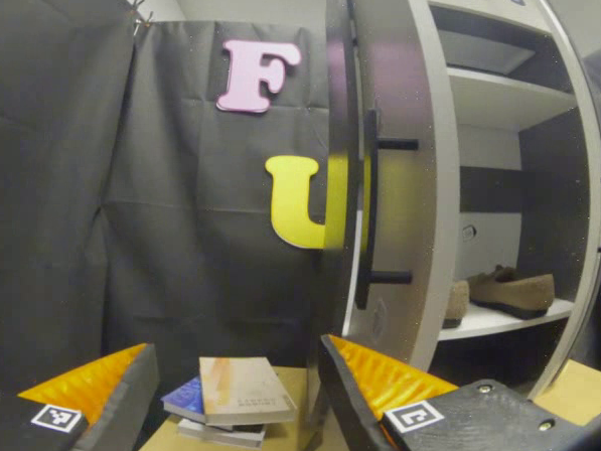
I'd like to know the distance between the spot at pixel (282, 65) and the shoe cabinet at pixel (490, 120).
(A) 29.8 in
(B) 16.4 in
(A) 29.8 in
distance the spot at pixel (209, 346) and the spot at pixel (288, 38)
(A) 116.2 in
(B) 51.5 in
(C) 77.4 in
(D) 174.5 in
(B) 51.5 in
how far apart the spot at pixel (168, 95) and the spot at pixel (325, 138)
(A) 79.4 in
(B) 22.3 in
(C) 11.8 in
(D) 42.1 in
(B) 22.3 in
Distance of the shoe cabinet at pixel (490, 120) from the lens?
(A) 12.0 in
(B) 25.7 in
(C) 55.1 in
(B) 25.7 in
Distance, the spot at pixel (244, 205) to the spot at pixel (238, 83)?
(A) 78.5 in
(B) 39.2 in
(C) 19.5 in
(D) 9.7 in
(C) 19.5 in
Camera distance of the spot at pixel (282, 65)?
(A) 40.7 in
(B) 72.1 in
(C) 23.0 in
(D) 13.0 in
(A) 40.7 in
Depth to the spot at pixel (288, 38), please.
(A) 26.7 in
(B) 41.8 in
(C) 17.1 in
(B) 41.8 in
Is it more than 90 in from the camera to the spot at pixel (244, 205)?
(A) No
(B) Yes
(A) No
